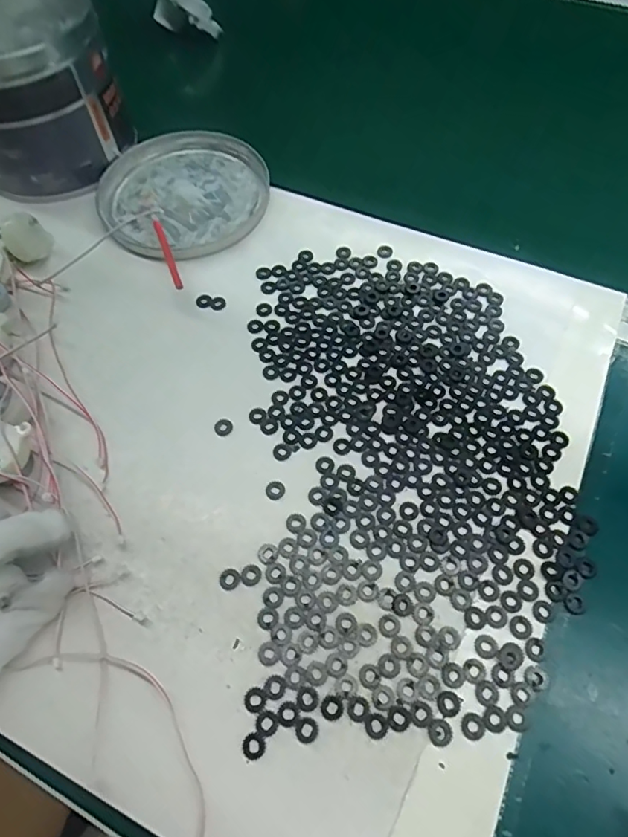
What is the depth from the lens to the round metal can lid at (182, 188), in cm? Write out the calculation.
Opposite edges: (95, 196), (270, 196)
Actual size across the view ≈ 13.5 cm
Apparent size = 270 - 95 = 175 px
Focal length ≈ 520 px
Distance from the camera = focal length × actual size / apparent size = 520 × 13.5 / 175 = 40.1 cm
